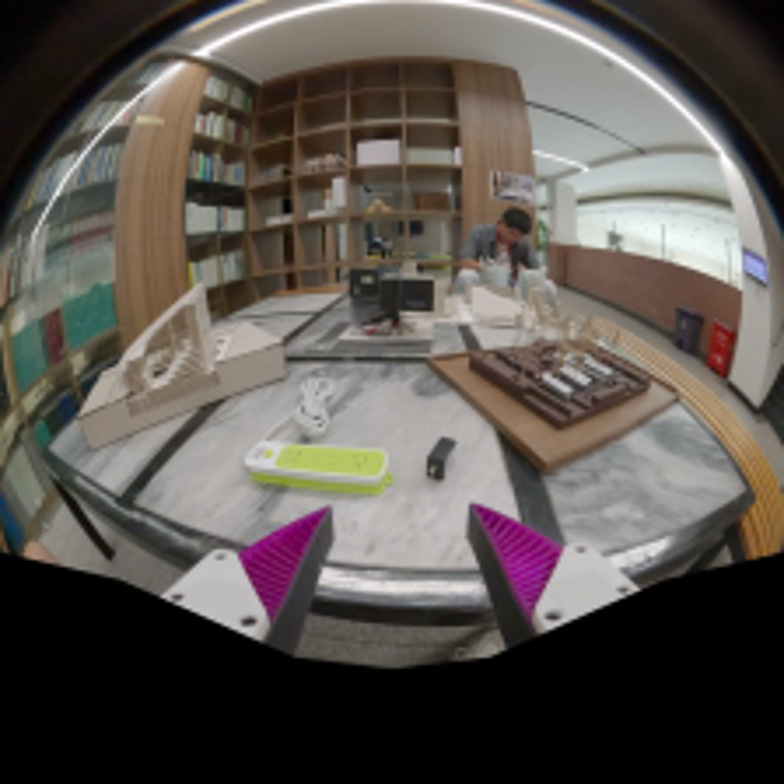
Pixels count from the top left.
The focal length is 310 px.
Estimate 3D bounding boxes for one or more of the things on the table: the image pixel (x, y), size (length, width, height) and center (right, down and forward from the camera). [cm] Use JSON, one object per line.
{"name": "green white power strip", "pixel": [309, 467], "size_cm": [19.7, 5.7, 3.1], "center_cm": [-9.9, 10.4, 39.3]}
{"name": "small black object", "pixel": [435, 463], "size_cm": [4.1, 2.2, 4.0], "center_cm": [6.5, 9.3, 39.4]}

